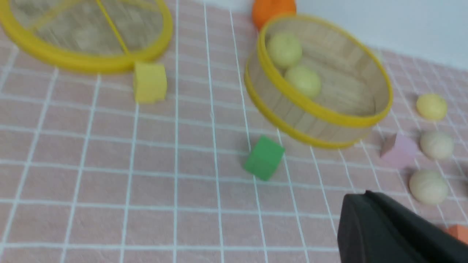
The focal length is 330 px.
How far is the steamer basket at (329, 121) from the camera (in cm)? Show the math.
Physical size: about 20.0 cm
Edge pixels: (258, 39), (373, 125)
Size in pixels = sqrt((373 - 258)^2 + (125 - 39)^2) = 144 px
Depth = focal length * physical size / size in pixels = 330 * 20.0 / 144 = 45.8 cm
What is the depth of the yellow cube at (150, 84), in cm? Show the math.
Physical size: about 4.9 cm
Edge pixels: (150, 63), (150, 103)
Size in pixels = 103 - 63 = 40 px
Depth = focal length * physical size / size in pixels = 330 * 4.9 / 40 = 40.4 cm
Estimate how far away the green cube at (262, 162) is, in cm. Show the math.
Physical size: about 4.7 cm
Edge pixels: (255, 175), (274, 142)
Size in pixels = sqrt((274 - 255)^2 + (175 - 142)^2) = 38 px
Depth = focal length * physical size / size in pixels = 330 * 4.7 / 38 = 40.8 cm
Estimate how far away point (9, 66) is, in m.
0.376
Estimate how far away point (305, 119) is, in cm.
44.2
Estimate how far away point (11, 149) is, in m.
0.322
